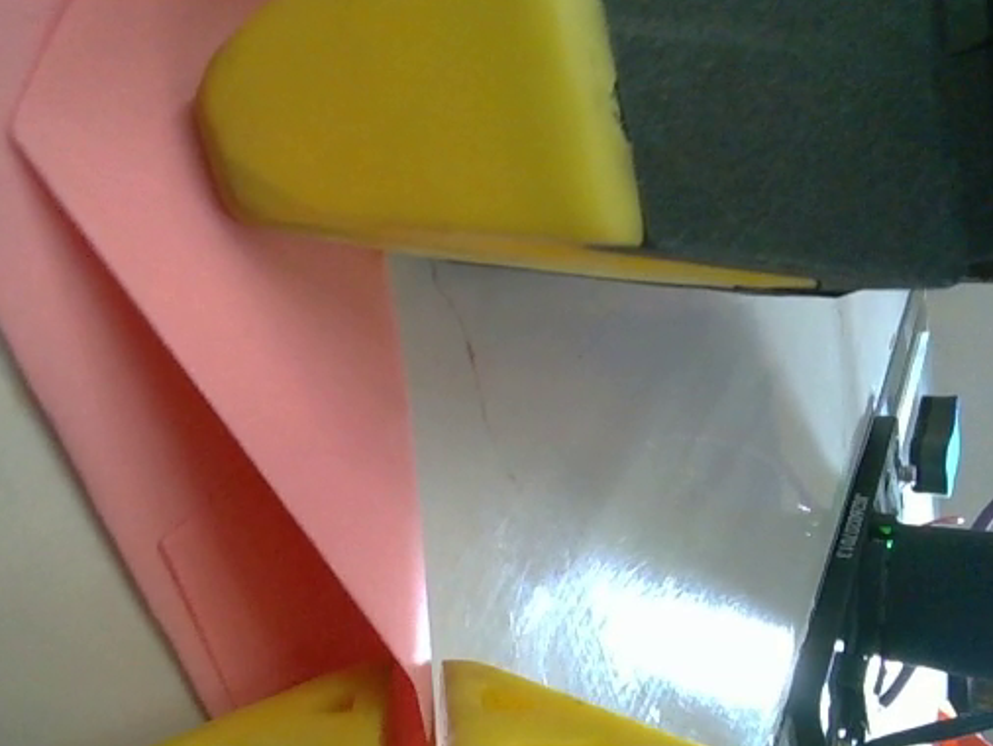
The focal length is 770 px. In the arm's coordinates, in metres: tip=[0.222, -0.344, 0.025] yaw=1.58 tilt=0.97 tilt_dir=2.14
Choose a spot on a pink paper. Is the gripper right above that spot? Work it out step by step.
Pink paper: pixel (210, 364)
Where the gripper would land: (414, 700)
Gap right in the picture: about -0.026 m
Gap up in the picture: about 0.040 m
Picture right, in the arm's axes = (cos(yaw), sin(yaw)) = (cos(1.58), sin(1.58)) = (-0.009, 1.000)
Picture up, in the arm's axes = (-sin(yaw), cos(yaw)) = (-1.000, -0.009)
Move = gap right * picture right + gap up * picture up = -0.026 * (-0.009, 1.000) + 0.040 * (-1.000, -0.009) = (-0.040, -0.026) m
New position = tip + move = (0.222, -0.344) + (-0.040, -0.026) = (0.182, -0.370) m
Length of the move = sqrt((-0.040)^2 + (-0.026)^2) = 0.048 m
Lined up (within 0.02 m)? 0.048 >= 0.02, so no
